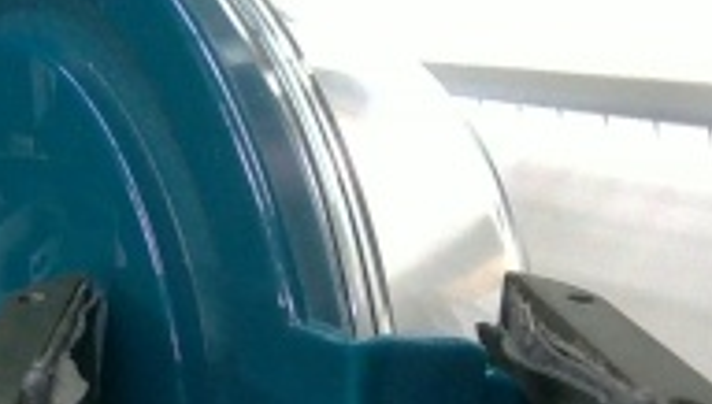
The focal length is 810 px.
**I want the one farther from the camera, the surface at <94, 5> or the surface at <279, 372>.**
surface at <94, 5>

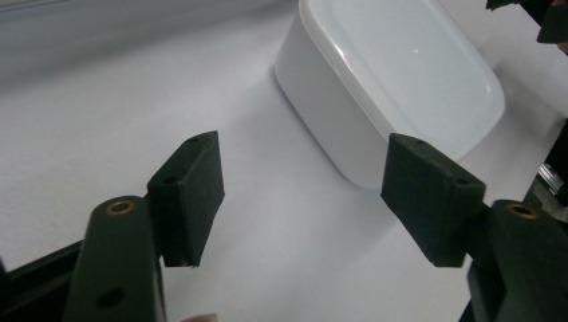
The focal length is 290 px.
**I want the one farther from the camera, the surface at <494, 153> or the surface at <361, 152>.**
surface at <494, 153>

